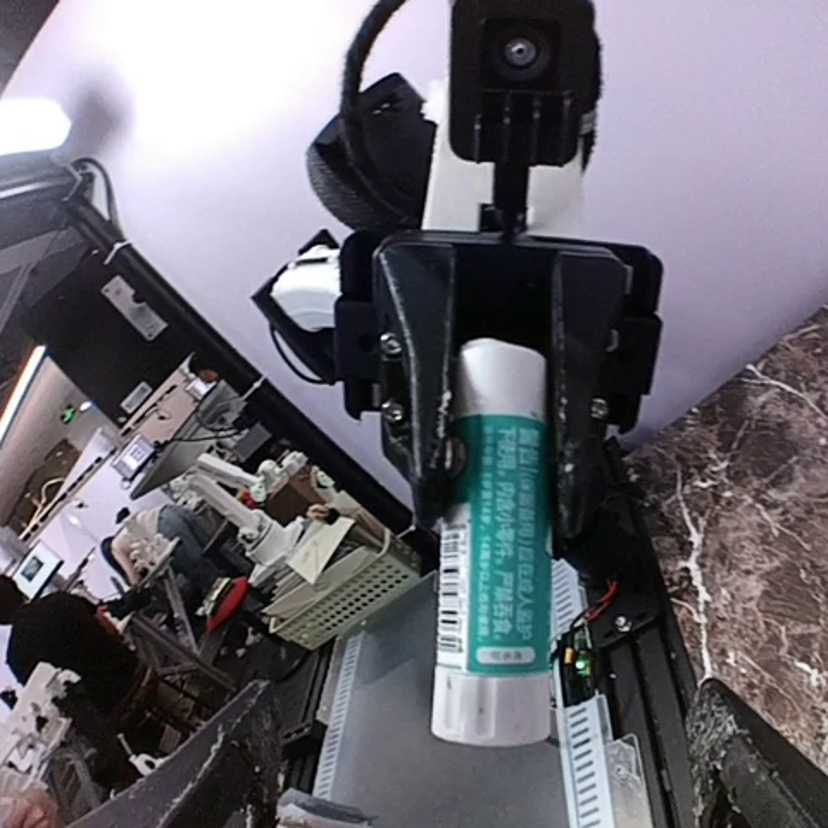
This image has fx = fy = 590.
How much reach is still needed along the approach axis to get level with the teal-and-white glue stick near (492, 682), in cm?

Approximately 0.9 cm.

